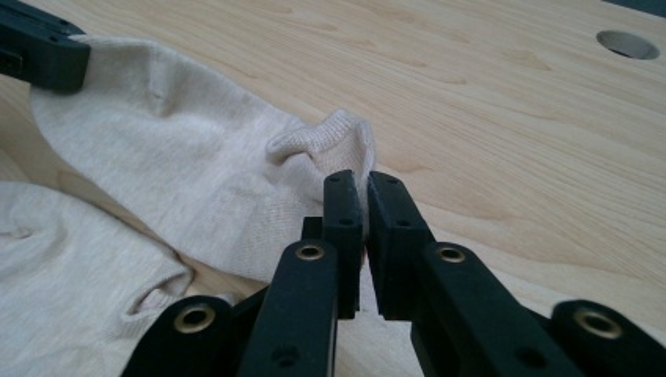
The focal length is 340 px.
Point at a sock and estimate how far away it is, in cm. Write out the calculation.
Pixel: (209, 161)
Edge pixels: (163, 238), (222, 76)
Apparent span = sqrt((222 - 163)**2 + (238 - 76)**2) = 172 px
True span ~ 8.0 cm
Depth = focal length * true span / apparent span = 340 * 8.0 / 172 = 15.8 cm
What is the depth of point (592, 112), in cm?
23.4
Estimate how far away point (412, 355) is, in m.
0.131
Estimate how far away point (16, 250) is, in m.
0.146
